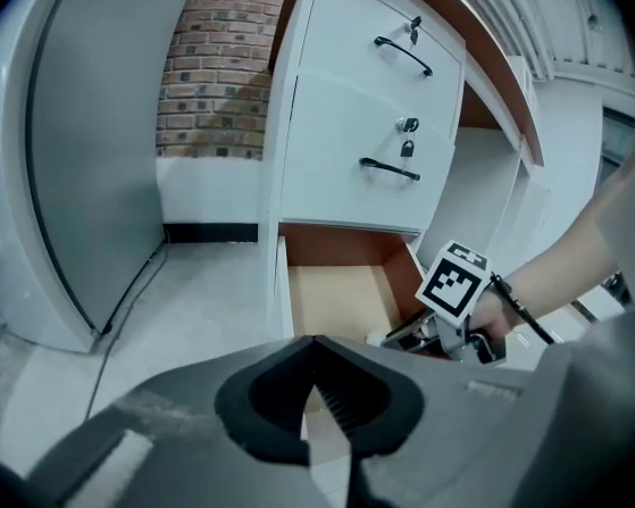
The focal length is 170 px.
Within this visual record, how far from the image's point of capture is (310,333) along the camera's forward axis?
0.969ft

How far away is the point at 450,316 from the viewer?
6.96 inches

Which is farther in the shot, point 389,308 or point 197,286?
point 197,286

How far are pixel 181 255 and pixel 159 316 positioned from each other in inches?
11.04

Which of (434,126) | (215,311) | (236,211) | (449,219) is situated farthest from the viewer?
(449,219)

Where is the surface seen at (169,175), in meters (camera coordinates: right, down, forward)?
(-0.563, -0.300, 0.488)

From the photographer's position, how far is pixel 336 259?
370 millimetres

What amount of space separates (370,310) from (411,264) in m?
0.133

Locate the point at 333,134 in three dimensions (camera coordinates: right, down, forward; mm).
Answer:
(20, -141, 177)

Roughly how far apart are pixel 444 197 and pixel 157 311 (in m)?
1.187

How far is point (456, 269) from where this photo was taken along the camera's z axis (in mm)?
176

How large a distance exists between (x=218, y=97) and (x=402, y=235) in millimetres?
764

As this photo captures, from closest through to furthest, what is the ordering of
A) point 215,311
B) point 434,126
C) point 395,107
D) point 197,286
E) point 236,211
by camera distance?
point 395,107
point 434,126
point 215,311
point 197,286
point 236,211

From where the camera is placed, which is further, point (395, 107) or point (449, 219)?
point (449, 219)

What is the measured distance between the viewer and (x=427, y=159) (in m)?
0.237

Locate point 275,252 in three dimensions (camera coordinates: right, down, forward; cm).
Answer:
(-6.3, -0.1, 25.1)

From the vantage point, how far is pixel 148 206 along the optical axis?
415mm

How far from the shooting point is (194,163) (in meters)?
0.513

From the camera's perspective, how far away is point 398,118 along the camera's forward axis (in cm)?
18.9

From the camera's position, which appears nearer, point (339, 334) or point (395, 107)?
point (395, 107)

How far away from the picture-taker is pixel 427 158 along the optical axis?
0.236 metres

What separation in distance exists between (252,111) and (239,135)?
0.107 metres

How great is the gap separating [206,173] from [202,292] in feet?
1.470
